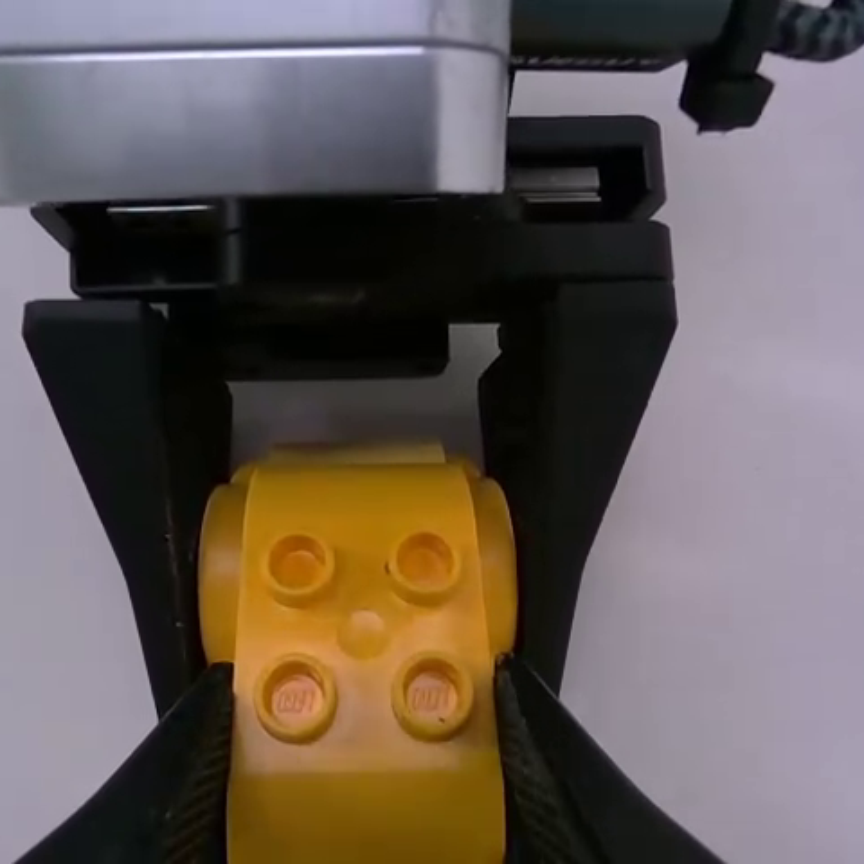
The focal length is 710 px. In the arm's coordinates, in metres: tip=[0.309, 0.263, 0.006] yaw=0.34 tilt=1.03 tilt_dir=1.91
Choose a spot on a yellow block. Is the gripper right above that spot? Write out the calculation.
Yellow block: at (360, 594)
Spot straight below the gripper: (365, 699)
Offset right in the picture ≈ -0.001 m
Offset up in the picture ≈ 0.010 m
Picture right, in the arm's axes = (cos(yaw), sin(yaw)) = (cos(0.34), sin(0.34)) = (0.943, 0.333)
Picture up, in the arm's axes = (-sin(yaw), cos(yaw)) = (-0.333, 0.943)
Move = offset right × picture right + offset up × picture up = -0.001 × (0.943, 0.333) + 0.010 × (-0.333, 0.943) = (-0.004, 0.009) m
New position = tip + move = (0.309, 0.263) + (-0.004, 0.009) = (0.305, 0.272) m
Length of the move = √((-0.004)² + 0.009²) = 0.010 m
Lined up (within 0.02 m)? 0.010 < 0.02, so yes
